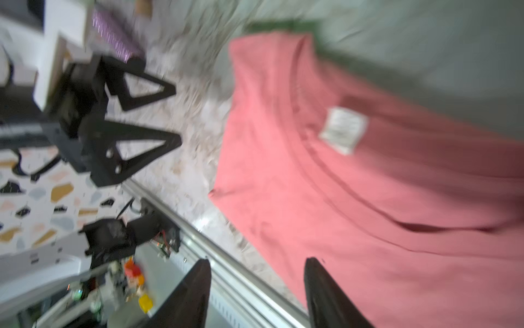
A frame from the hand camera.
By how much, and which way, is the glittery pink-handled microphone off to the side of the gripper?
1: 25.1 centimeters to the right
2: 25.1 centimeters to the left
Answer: 2
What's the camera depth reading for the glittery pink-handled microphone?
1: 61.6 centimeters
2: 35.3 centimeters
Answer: 2
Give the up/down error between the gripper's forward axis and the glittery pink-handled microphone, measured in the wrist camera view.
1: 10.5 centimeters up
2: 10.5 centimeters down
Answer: 1
